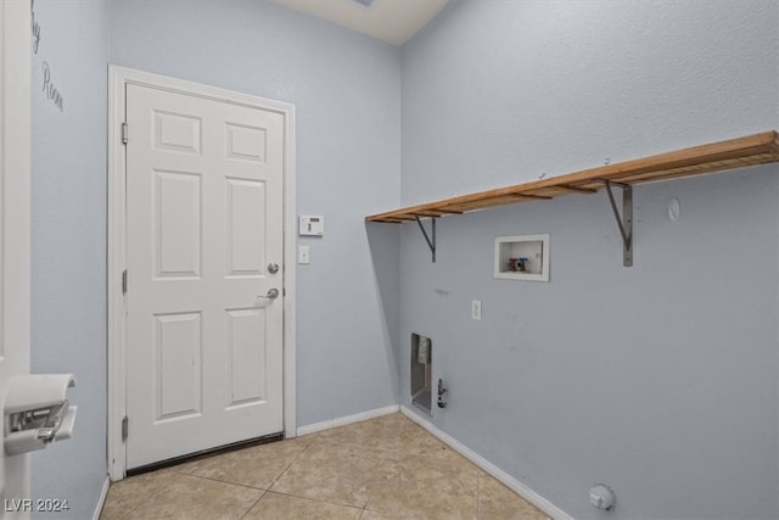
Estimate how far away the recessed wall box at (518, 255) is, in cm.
187.0
